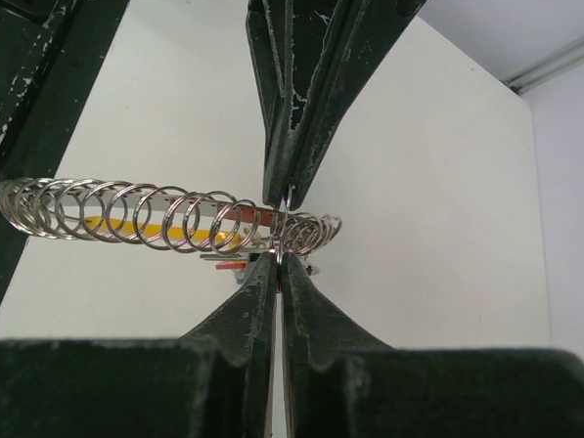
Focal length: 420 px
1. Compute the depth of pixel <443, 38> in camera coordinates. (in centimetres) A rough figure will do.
The camera is 69 centimetres from pixel <443, 38>.
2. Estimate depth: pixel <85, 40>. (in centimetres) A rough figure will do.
Depth: 36 centimetres.
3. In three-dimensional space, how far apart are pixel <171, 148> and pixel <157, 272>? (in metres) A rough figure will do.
0.11 metres or so.
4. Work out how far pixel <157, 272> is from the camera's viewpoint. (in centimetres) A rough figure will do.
34 centimetres.
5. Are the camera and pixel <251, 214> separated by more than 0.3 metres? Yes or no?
no
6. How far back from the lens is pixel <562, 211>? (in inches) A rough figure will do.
Close to 28 inches.
